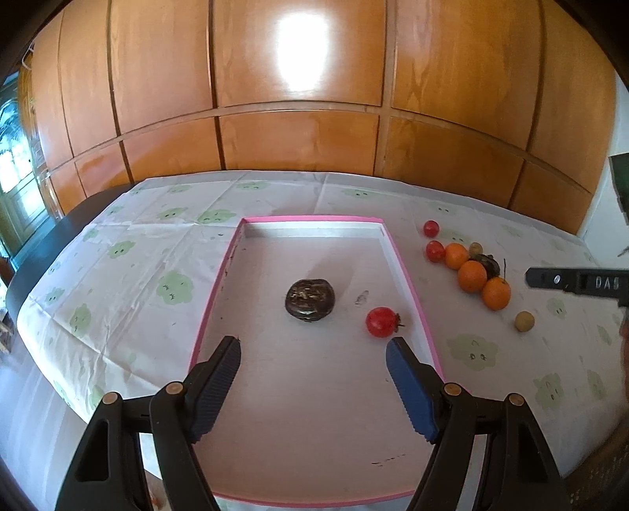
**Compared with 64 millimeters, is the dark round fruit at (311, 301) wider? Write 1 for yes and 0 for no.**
0

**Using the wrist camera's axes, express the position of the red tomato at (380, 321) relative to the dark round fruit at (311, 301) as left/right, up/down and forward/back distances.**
Right by 59 millimeters, down by 17 millimeters, back by 13 millimeters.

